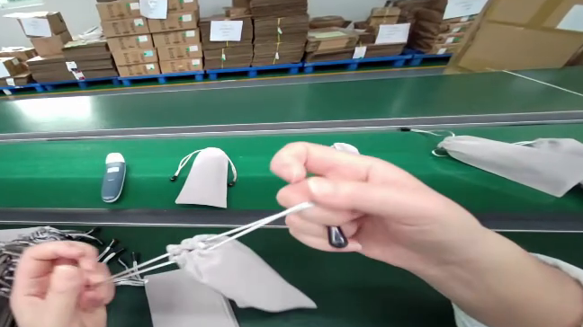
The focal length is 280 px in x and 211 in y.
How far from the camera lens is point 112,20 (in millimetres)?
2499

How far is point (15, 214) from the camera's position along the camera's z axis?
35.3 centimetres

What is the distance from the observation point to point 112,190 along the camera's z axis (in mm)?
427

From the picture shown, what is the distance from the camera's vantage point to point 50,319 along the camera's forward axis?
138 mm

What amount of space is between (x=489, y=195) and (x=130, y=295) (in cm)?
62.9

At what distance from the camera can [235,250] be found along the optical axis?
18.8 cm

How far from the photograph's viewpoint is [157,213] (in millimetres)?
415

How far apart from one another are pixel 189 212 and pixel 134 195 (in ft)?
0.384

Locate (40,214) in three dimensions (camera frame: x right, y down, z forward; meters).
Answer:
(-0.408, 0.113, 0.365)

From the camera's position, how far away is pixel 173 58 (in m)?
2.940

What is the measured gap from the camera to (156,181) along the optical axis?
0.490 meters

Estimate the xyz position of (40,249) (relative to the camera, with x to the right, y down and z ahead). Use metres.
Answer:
(-0.181, 0.086, 0.160)

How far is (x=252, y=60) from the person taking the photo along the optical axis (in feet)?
10.713

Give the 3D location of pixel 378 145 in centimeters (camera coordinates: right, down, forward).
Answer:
(17.0, -4.6, 71.5)
